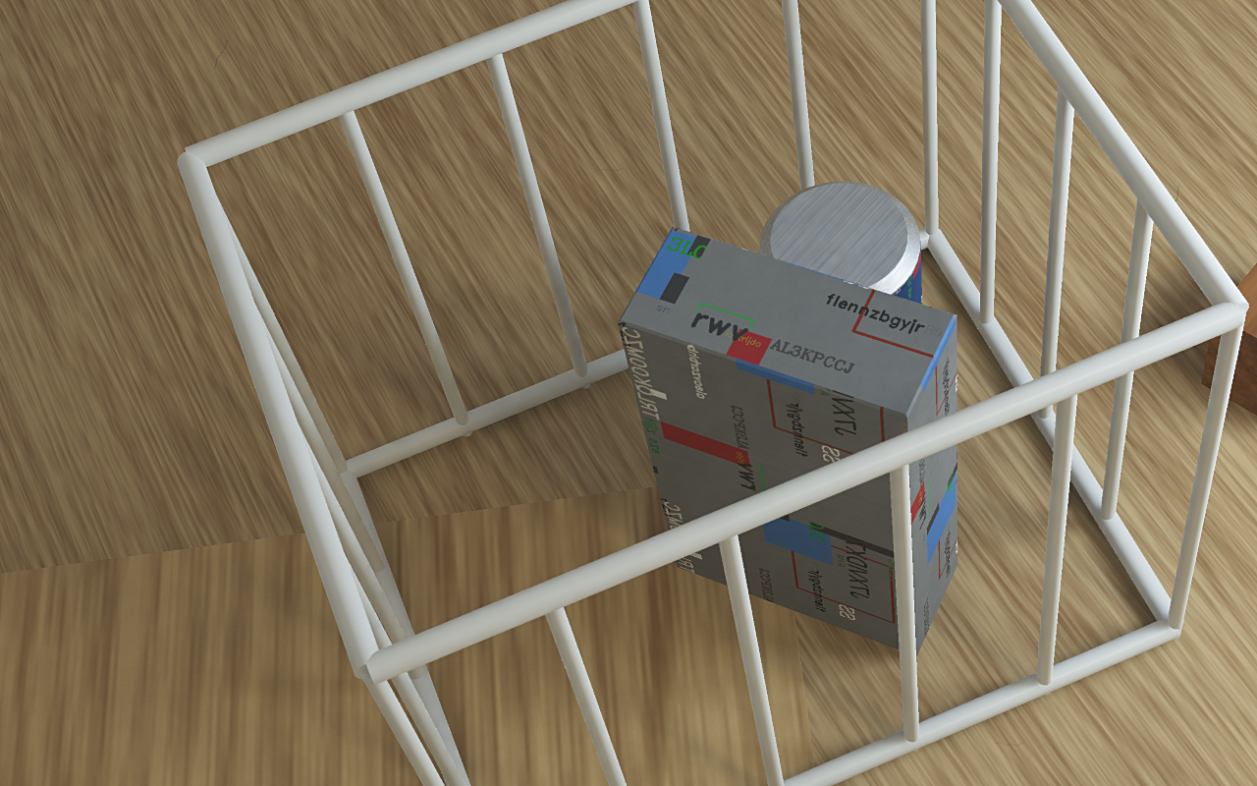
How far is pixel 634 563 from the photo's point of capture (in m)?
0.541

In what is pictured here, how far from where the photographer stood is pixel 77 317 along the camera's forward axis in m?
0.872

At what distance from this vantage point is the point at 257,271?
2.861 feet

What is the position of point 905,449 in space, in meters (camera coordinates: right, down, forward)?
(0.074, 0.015, 0.549)

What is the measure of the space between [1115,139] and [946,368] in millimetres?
86

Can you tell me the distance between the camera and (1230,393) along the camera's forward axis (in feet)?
2.532

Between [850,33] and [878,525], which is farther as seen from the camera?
[850,33]

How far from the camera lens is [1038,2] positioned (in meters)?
0.895

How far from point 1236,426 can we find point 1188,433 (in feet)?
0.059

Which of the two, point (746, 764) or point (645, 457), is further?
point (645, 457)

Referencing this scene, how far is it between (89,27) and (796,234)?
438 mm

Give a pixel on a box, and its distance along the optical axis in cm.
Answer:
[791,406], 62.7 cm

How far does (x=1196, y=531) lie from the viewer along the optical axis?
660mm

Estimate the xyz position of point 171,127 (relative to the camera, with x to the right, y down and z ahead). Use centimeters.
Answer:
(-20.5, -11.9, 92.4)

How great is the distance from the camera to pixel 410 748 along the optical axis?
0.575 m

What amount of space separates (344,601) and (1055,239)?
275 mm

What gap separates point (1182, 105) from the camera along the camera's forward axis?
0.854 m
